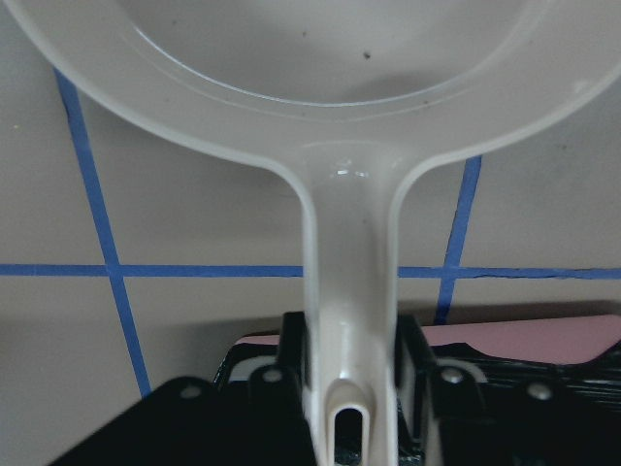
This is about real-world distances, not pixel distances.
Give me the direct distance from the point at (227, 322) to the point at (591, 63).

It's about 0.25m.

Given the point at (591, 63) and the point at (482, 390), return the one closer to the camera.

The point at (482, 390) is in front.

Please report the distance between the lens and the point at (20, 258).

0.28m or so.

Looking at this photo, is the point at (346, 71) or the point at (67, 291) farther from where the picture was taken?

My answer is the point at (67, 291).

Please give distance of the point at (20, 258) from the point at (482, 390).

Roughly 0.29m in a straight line.

